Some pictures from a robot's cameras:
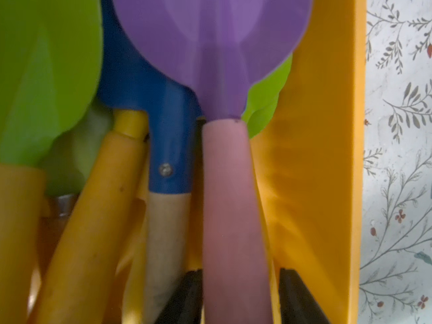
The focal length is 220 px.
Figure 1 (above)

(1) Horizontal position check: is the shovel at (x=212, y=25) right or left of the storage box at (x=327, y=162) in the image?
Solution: left
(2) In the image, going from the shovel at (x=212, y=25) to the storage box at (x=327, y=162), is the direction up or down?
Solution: down
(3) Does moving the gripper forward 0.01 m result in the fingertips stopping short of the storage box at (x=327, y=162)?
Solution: Yes.
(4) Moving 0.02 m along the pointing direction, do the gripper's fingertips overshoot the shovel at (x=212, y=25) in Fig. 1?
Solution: No.
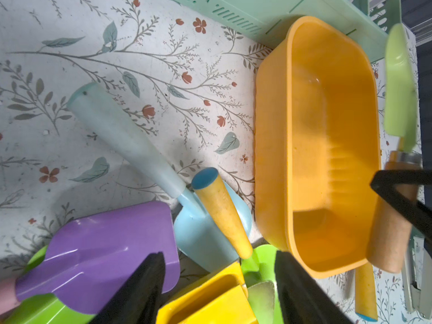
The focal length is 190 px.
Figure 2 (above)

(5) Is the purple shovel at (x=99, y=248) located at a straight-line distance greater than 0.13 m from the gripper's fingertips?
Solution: No.
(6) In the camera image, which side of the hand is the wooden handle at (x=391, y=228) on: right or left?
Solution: right
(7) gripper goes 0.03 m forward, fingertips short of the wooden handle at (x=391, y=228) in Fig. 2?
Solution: Yes.
